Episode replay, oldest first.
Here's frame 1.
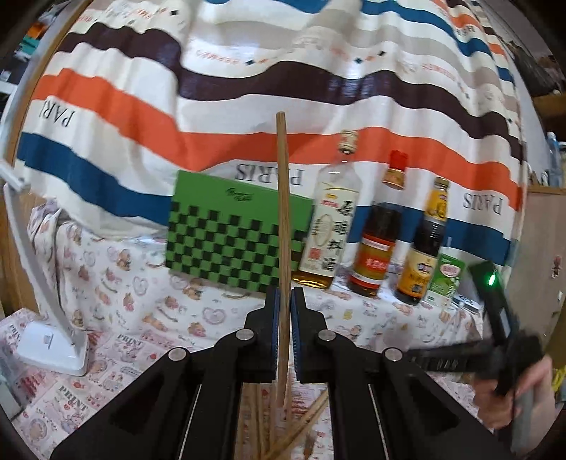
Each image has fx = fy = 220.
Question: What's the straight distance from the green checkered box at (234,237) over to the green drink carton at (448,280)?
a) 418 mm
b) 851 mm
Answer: a

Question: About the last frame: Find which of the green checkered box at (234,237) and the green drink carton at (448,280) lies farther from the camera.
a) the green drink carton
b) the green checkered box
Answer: a

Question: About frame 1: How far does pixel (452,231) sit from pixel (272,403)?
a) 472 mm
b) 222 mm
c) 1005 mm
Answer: a

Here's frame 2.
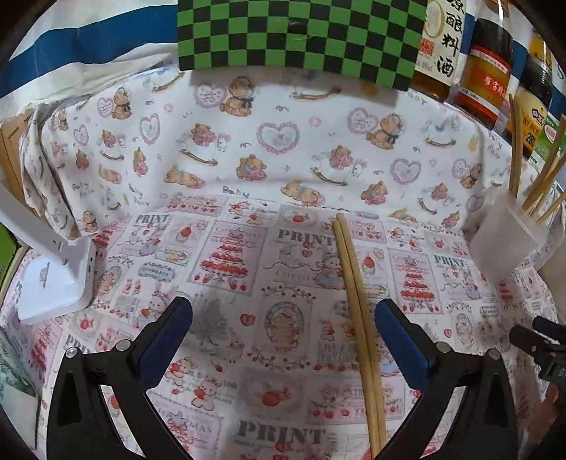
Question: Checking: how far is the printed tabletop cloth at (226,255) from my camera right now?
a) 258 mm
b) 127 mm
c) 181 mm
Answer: c

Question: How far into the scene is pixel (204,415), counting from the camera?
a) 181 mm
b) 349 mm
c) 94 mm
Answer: c

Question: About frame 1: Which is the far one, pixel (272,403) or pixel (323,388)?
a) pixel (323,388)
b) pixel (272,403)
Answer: a

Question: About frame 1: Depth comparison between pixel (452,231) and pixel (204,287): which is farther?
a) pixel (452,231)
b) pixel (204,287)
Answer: a

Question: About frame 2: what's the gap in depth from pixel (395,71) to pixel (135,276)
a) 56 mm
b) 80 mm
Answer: a

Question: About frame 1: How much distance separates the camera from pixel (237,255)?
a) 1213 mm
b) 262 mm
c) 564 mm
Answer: b

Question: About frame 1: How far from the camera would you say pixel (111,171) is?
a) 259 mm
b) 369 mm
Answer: a

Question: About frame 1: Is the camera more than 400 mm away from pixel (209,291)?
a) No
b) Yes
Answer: a

